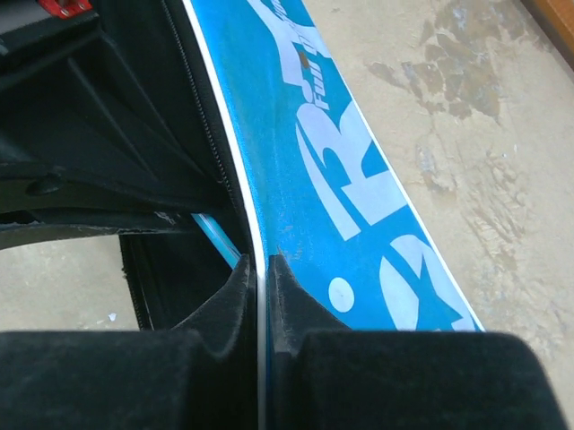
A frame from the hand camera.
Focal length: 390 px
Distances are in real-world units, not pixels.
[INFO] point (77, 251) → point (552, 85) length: 40 centimetres
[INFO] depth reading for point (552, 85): 34 centimetres
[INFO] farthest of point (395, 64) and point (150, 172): point (395, 64)
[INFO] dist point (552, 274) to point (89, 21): 36 centimetres
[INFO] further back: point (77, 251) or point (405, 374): point (77, 251)
